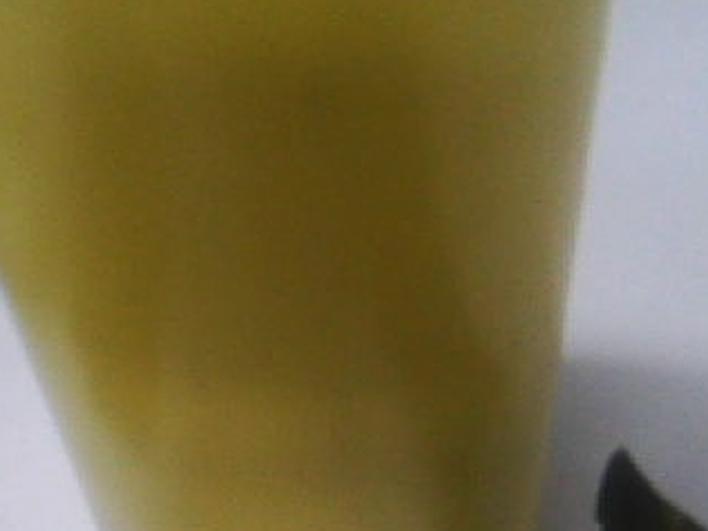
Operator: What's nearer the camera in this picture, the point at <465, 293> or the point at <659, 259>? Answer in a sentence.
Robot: The point at <465, 293> is nearer.
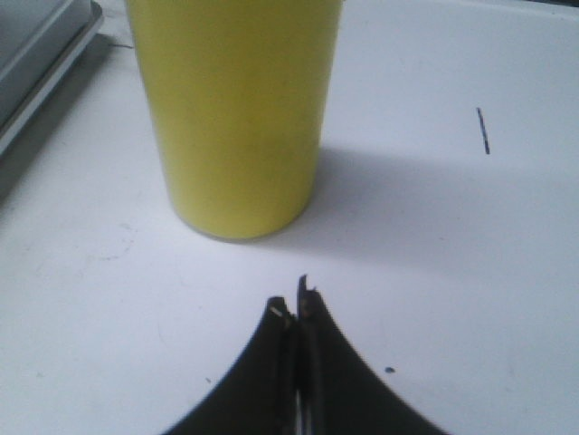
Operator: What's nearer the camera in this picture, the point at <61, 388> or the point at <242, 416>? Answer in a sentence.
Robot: The point at <242, 416> is nearer.
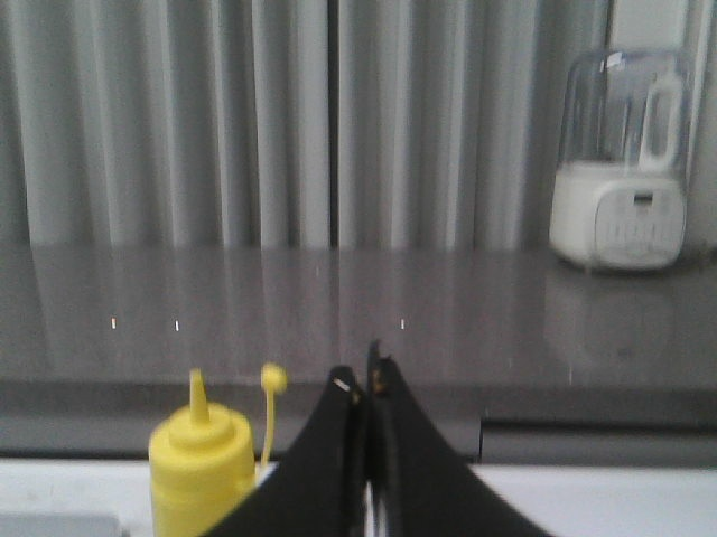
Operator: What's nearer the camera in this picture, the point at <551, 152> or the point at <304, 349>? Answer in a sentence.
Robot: The point at <304, 349> is nearer.
